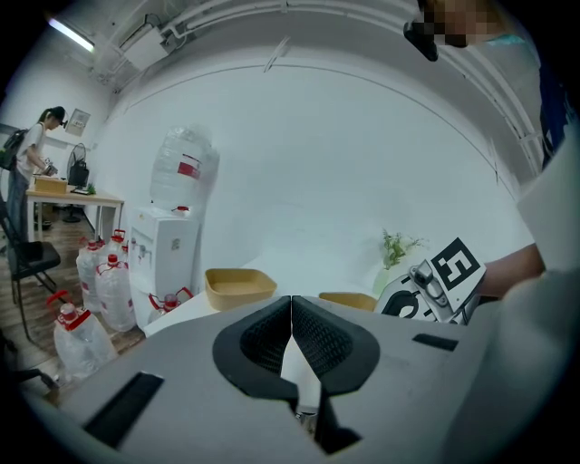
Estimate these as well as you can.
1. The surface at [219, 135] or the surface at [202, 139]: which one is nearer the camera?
surface at [202, 139]
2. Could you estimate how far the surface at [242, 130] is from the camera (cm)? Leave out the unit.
72.1
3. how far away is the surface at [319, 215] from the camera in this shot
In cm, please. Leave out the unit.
68.8
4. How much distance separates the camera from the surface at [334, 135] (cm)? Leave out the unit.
66.8
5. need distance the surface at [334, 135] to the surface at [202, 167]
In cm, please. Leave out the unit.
79.3
